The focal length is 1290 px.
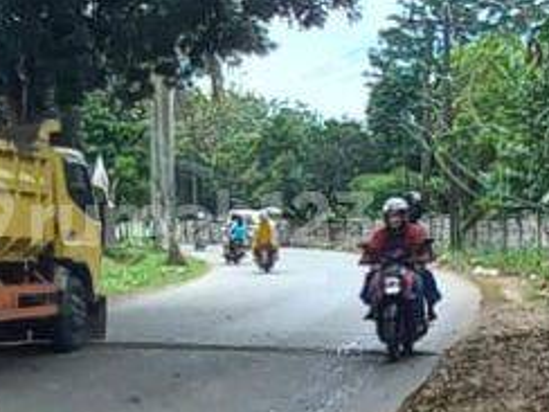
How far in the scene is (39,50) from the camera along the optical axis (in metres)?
16.7

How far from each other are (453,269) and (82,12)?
72.2ft

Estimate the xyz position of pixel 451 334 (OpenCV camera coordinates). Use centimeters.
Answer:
(220, 161, 1649)

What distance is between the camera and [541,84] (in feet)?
67.1

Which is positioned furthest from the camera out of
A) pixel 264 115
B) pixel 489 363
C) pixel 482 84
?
pixel 264 115

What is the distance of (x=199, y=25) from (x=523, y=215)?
72.9 ft

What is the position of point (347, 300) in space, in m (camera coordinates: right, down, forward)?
(1.22, 1.60, 22.09)

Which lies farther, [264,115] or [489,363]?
[264,115]

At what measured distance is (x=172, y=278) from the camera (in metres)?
29.9

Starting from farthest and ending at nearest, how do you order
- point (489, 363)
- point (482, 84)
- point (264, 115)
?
point (264, 115) → point (482, 84) → point (489, 363)

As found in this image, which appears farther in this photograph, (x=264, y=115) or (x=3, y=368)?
(x=264, y=115)

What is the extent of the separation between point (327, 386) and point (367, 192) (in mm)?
48332

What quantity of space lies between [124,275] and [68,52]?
1320 cm

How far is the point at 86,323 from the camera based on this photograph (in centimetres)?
1482

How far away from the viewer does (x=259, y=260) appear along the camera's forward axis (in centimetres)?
3340

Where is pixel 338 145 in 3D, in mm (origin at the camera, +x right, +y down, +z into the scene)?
(3327, -3193, 68592)

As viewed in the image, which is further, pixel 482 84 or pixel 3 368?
pixel 482 84

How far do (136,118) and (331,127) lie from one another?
21849 mm

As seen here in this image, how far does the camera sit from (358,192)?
6245cm

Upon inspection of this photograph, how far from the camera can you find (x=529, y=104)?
72.6 ft

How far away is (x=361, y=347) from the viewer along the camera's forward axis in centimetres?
1463

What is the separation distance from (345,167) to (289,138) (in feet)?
18.6

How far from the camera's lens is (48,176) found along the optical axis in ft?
45.5
